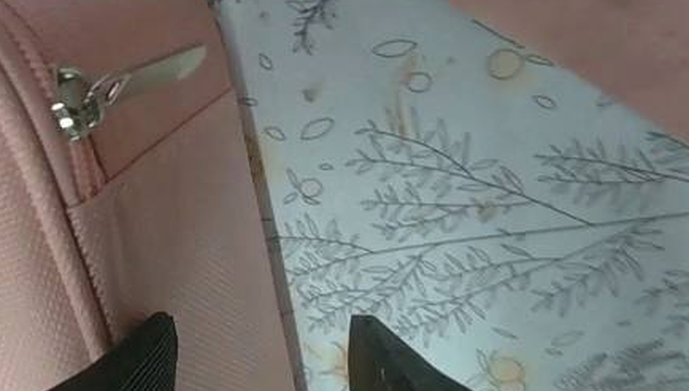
Question: The spot at column 642, row 247 closer than 40 cm to the lens?
Answer: Yes.

Question: dist the spot at column 642, row 247 to the spot at column 124, row 274 (cm)? Reply in plain English.
Answer: Straight-line distance, the spot at column 642, row 247 to the spot at column 124, row 274: 14.2 cm.

Question: Hey, which is nearer the camera, the spot at column 165, row 34 or the spot at column 124, row 274? Answer in a sentence.
Answer: For the spot at column 165, row 34 versus the spot at column 124, row 274, closer to the camera is the spot at column 124, row 274.

